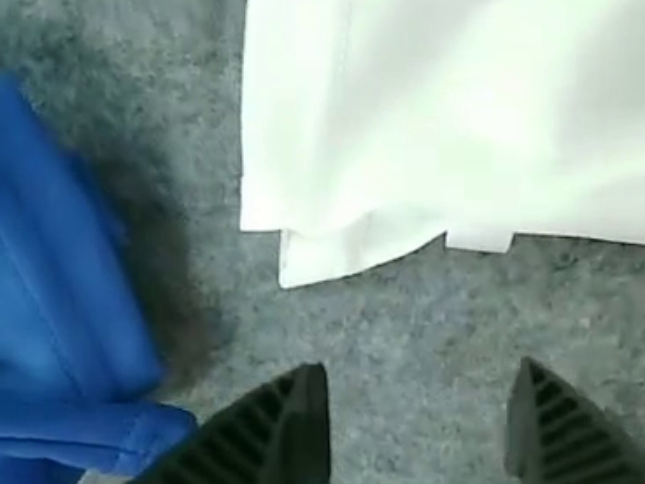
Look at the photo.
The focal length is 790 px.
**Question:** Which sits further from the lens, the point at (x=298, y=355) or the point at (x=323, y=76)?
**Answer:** point at (x=298, y=355)

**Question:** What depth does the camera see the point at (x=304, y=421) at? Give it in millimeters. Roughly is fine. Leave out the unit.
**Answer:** 119

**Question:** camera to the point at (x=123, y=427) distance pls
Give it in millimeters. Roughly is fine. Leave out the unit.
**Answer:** 173

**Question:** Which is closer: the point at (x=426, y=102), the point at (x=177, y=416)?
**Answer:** point at (x=426, y=102)

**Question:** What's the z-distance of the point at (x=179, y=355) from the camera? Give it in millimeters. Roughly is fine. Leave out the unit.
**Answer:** 204

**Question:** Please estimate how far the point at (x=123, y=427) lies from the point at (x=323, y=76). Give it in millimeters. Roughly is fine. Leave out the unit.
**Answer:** 86

